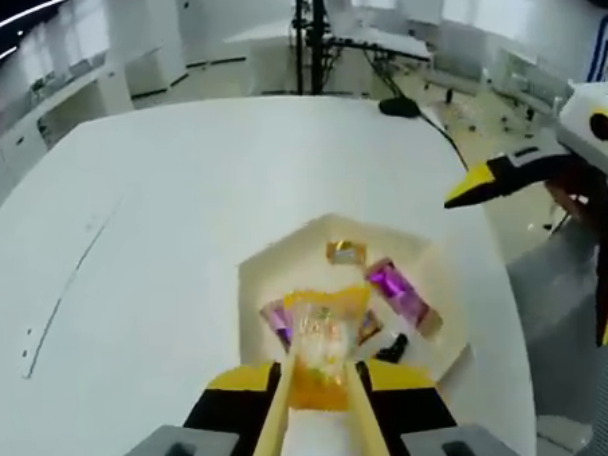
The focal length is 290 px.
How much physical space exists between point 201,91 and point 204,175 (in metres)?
3.203

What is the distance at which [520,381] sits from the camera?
18.7 cm

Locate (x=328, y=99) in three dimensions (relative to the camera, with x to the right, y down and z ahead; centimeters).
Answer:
(5.6, -31.1, 63.7)

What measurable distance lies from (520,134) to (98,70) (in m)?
4.516

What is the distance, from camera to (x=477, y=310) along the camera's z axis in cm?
25.0

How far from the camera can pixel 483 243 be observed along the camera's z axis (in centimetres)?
31.3

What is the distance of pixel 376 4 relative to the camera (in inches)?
116.94

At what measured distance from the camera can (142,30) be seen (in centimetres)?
262.1

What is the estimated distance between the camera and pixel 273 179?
16.30 inches

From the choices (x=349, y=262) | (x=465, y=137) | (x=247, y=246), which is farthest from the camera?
(x=465, y=137)

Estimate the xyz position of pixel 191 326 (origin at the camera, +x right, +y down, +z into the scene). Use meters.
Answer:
(-0.114, 0.097, 0.257)

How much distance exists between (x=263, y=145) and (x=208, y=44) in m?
4.456

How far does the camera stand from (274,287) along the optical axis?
28.0cm

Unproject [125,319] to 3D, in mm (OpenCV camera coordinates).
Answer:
(-201, 100, 260)

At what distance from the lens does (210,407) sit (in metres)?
0.069

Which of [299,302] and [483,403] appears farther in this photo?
[483,403]

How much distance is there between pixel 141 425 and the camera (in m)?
0.181

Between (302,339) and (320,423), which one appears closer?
(302,339)

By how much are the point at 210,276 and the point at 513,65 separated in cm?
424.0

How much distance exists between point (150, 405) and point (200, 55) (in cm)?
490.5

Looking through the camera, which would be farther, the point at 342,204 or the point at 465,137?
the point at 465,137

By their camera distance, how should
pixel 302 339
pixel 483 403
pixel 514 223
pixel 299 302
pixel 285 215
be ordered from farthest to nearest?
pixel 514 223, pixel 285 215, pixel 483 403, pixel 299 302, pixel 302 339

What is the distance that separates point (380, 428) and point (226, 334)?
219 millimetres
